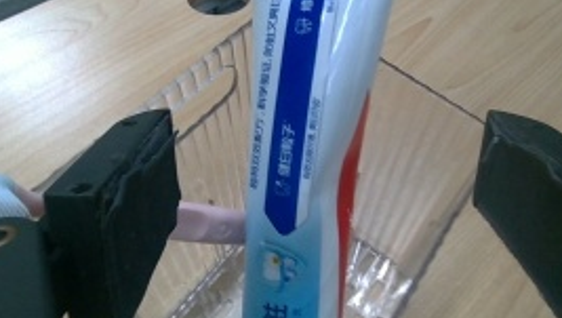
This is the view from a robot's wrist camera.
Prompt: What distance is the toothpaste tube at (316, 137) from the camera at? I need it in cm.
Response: ~13.6 cm.

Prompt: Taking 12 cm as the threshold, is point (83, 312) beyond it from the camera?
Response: Nope.

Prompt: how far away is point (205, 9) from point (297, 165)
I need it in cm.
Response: ~26.8 cm.

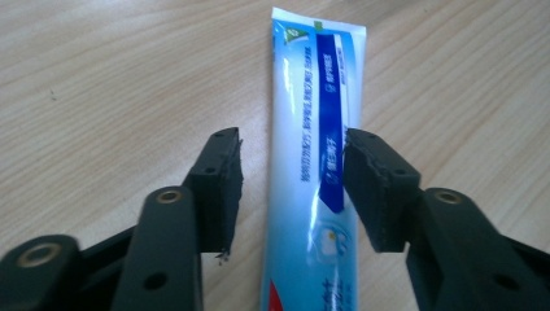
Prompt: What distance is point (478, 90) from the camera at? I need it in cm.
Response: ~17.9 cm.

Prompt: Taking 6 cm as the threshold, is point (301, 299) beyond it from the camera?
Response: Yep.

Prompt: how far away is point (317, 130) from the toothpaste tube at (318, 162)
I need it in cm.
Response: ~1.6 cm.

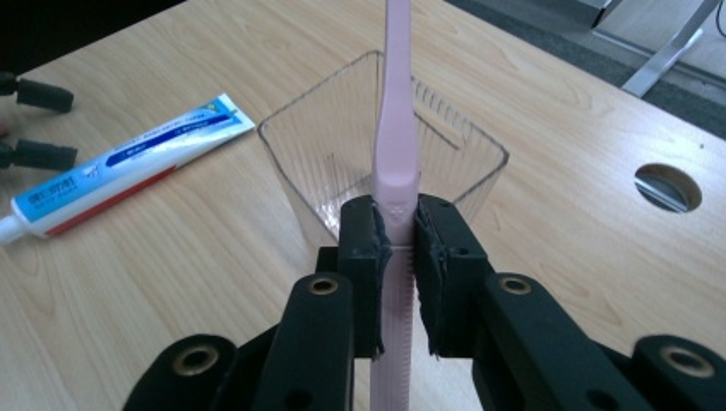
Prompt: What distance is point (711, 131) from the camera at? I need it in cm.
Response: ~111.3 cm.

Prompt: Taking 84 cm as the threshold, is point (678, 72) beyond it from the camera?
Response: Yep.

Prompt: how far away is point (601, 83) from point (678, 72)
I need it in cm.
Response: ~124.7 cm.

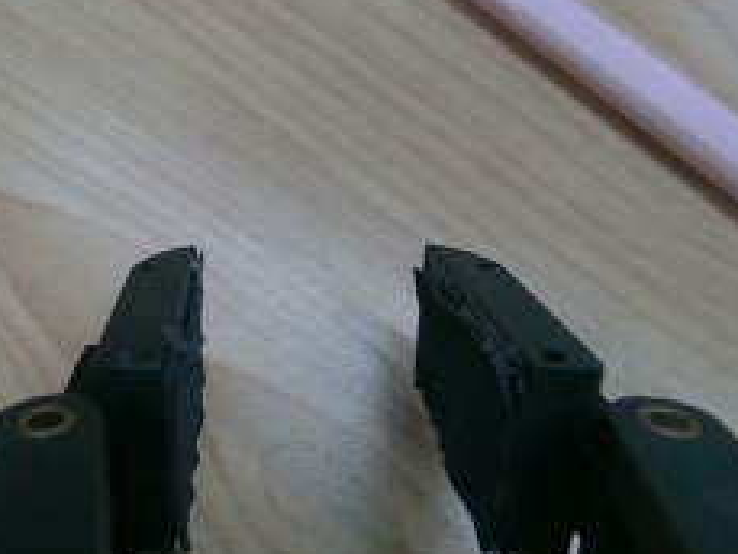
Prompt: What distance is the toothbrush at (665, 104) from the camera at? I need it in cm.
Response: ~14.6 cm.

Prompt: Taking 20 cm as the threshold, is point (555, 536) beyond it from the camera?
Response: Nope.

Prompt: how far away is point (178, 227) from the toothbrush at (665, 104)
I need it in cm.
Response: ~9.7 cm.

